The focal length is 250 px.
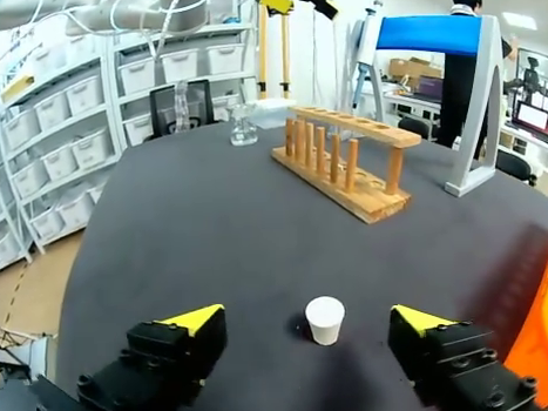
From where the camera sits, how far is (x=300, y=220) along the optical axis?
0.249 metres

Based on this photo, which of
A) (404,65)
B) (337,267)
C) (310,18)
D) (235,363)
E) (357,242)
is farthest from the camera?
(404,65)

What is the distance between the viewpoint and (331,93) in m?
2.694

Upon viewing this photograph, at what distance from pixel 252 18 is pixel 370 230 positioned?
205.3 centimetres

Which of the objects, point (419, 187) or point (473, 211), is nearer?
point (473, 211)

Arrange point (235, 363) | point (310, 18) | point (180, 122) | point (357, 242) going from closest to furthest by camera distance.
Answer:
point (235, 363)
point (357, 242)
point (180, 122)
point (310, 18)

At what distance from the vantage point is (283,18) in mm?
1722

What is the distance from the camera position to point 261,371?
11.8 cm

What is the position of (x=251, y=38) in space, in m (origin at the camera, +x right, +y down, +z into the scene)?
(-0.242, -1.435, 1.779)

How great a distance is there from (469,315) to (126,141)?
2043mm

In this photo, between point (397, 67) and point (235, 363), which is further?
point (397, 67)

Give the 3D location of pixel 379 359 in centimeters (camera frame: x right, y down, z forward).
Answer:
(5.8, 8.9, 11.3)

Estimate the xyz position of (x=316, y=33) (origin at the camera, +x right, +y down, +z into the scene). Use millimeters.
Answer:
(394, -1943, 2271)

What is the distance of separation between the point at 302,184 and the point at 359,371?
0.243 meters

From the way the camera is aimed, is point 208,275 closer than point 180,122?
Yes

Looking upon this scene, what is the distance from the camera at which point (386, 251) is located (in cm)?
19.3

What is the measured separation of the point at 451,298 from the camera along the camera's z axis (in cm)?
13.7

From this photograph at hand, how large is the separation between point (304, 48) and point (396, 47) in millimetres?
2446

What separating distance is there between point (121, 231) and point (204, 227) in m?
0.117

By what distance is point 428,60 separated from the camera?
3.020 m

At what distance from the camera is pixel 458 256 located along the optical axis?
0.563 feet

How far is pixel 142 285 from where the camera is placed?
0.186 m

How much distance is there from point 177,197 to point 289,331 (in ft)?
0.821
